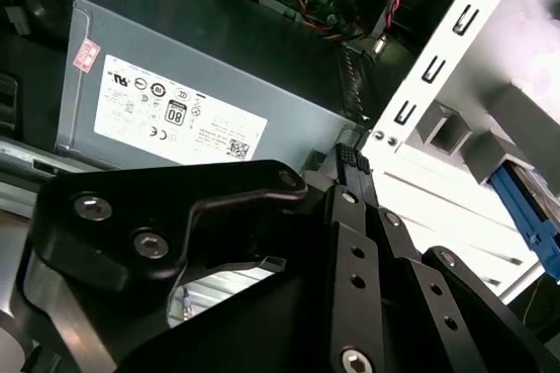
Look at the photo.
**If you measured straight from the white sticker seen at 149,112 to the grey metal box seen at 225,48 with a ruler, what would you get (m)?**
0.049 m

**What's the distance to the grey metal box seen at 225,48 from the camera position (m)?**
0.198 m

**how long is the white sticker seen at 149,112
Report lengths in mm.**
78 mm

